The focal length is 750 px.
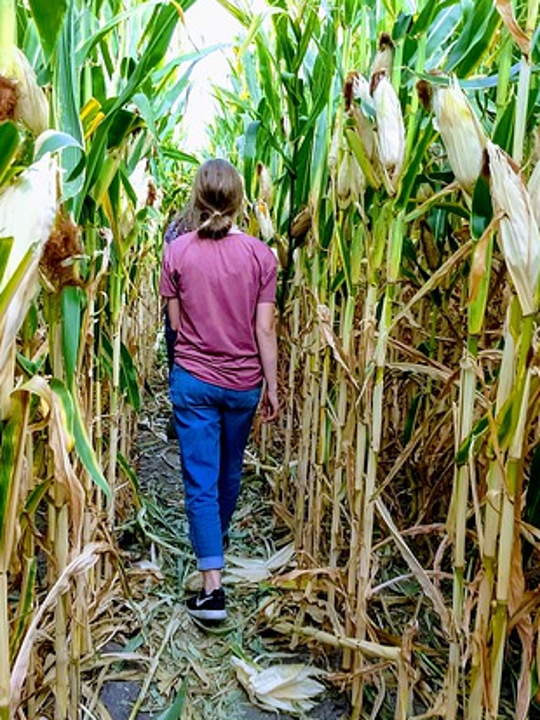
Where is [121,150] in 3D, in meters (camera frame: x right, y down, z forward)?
(-0.22, -0.31, 1.12)

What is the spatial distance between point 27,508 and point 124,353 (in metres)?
0.74

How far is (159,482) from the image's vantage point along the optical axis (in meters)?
2.84

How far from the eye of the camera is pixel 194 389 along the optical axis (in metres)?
1.93

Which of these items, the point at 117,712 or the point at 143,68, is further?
the point at 117,712

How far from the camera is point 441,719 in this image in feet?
4.66

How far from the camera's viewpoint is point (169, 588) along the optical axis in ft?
6.56

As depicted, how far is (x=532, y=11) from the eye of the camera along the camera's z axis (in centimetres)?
83

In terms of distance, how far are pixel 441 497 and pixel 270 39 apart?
1527 mm

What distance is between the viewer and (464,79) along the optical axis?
122 cm

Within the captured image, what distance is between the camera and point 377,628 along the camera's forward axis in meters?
1.41

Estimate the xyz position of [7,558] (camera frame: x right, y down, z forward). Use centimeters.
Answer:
(-26, 20, 73)

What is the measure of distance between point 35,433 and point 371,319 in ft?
2.10

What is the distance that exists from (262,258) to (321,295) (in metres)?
0.20

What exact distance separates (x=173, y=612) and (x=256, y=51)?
1680 millimetres

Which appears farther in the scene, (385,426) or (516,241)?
(385,426)

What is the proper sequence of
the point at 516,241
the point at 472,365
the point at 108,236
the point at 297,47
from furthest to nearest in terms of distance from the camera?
the point at 297,47 → the point at 108,236 → the point at 472,365 → the point at 516,241

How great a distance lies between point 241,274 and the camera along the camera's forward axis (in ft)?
6.33

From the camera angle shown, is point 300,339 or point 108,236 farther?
point 300,339

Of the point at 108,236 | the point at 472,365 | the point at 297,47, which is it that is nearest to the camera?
the point at 472,365

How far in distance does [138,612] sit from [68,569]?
41.7 inches

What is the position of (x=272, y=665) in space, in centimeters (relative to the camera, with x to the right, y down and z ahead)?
(1, 69, 168)

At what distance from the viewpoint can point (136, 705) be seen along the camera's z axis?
4.77 ft
